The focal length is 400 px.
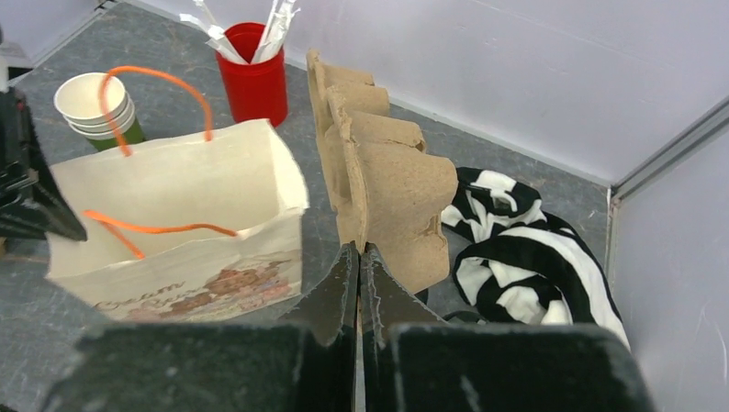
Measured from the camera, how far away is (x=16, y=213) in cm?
29.0

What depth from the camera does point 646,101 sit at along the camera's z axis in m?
0.635

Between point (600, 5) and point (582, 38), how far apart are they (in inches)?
2.05

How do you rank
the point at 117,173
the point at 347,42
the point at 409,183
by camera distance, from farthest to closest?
the point at 347,42
the point at 117,173
the point at 409,183

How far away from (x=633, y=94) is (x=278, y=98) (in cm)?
58.5

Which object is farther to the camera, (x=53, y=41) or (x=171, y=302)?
(x=53, y=41)

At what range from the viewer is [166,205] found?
41.1 centimetres

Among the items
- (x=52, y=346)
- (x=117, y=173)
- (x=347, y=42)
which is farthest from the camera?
(x=347, y=42)

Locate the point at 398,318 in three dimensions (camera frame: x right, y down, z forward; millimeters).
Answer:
(7, 23, 80)

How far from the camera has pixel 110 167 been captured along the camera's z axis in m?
0.382

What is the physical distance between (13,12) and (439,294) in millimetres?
929

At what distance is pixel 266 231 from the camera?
359 millimetres

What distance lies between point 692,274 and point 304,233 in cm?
56.5

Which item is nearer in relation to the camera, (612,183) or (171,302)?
(171,302)

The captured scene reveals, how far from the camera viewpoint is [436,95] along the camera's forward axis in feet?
2.574

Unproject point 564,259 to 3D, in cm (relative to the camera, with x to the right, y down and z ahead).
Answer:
(28.0, 7.5, 55.3)

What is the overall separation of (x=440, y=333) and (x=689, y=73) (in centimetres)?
74.9

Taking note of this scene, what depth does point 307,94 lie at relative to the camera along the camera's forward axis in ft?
2.599

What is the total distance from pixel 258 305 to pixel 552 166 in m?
0.602

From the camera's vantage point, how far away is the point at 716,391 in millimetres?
449

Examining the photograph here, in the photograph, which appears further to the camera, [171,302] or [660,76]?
[660,76]

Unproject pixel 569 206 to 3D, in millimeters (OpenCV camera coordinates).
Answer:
(381, 0, 733)

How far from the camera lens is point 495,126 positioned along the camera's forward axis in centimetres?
78.7
